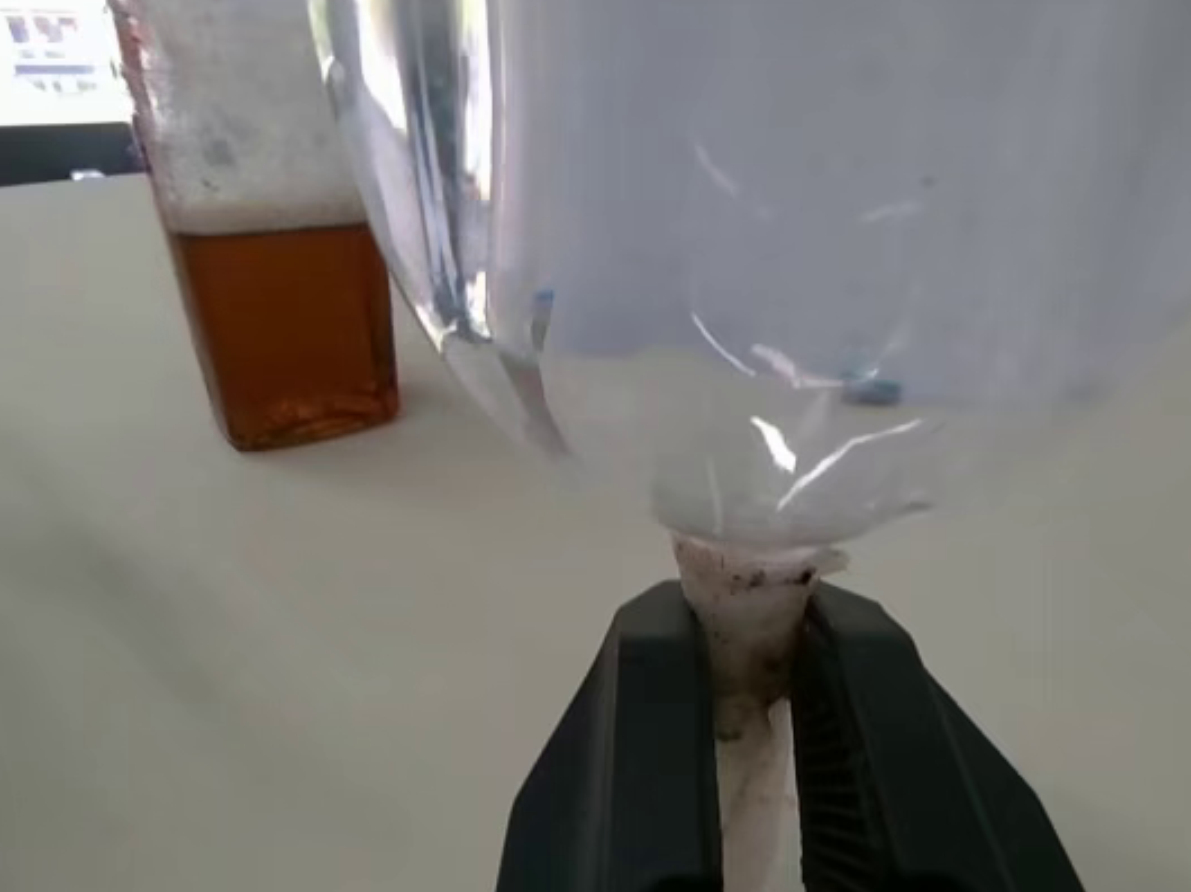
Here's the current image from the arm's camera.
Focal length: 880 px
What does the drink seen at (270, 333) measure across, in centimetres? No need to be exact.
Something like 5 centimetres.
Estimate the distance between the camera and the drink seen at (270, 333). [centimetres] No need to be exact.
25 centimetres or so.
